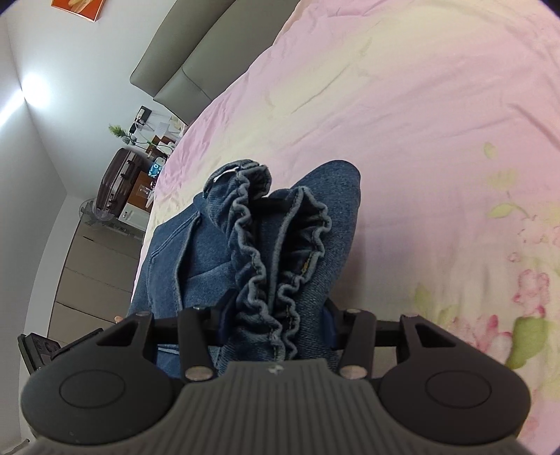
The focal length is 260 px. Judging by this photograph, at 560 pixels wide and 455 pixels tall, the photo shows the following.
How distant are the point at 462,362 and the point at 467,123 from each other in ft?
0.79

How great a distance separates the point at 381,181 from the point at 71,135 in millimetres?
2419

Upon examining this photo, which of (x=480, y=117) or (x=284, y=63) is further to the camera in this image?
(x=284, y=63)

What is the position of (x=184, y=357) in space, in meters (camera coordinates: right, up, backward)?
(-0.026, -0.034, -0.062)

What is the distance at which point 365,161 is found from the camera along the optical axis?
276 millimetres

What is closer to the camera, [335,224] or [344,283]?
[335,224]

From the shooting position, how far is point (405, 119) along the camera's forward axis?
249 mm

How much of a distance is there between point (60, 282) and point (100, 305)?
527 millimetres

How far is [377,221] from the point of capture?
24.0 centimetres

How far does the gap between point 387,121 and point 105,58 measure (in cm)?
163.3

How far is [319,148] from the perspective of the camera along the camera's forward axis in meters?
0.35

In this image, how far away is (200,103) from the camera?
1115 millimetres

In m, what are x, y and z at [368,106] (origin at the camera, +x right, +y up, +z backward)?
(0.119, 0.168, -0.300)

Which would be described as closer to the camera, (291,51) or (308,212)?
(308,212)

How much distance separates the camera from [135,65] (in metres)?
1.09

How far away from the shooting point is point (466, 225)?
0.17 m

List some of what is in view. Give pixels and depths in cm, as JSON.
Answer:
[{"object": "bedspread", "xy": [403, 123], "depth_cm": 25.0}]

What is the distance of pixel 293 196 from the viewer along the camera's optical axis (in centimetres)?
12.8
